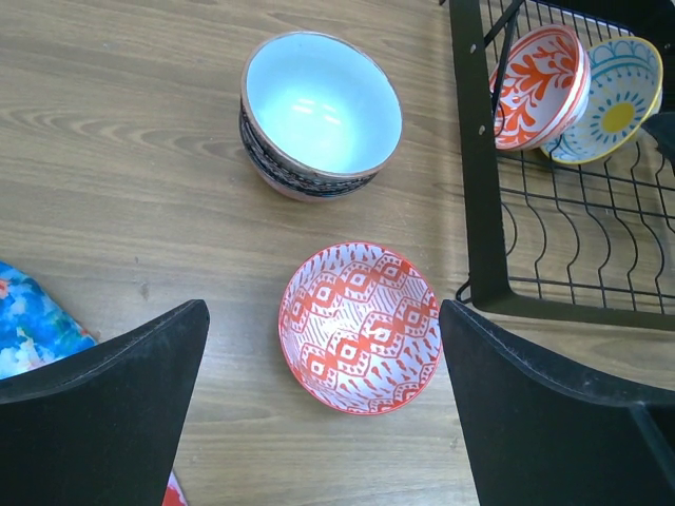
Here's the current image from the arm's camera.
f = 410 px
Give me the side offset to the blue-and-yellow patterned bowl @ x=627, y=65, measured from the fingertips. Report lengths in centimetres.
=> 28.1 centimetres to the right
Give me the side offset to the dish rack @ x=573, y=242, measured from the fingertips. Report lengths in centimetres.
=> 24.8 centimetres to the right
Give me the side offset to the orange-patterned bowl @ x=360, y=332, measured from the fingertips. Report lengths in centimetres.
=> 2.2 centimetres to the right
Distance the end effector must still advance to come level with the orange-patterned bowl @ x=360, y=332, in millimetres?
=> about 83 millimetres
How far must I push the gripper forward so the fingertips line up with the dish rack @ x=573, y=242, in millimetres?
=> about 203 millimetres
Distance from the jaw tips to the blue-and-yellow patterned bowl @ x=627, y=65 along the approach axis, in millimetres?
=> about 310 millimetres
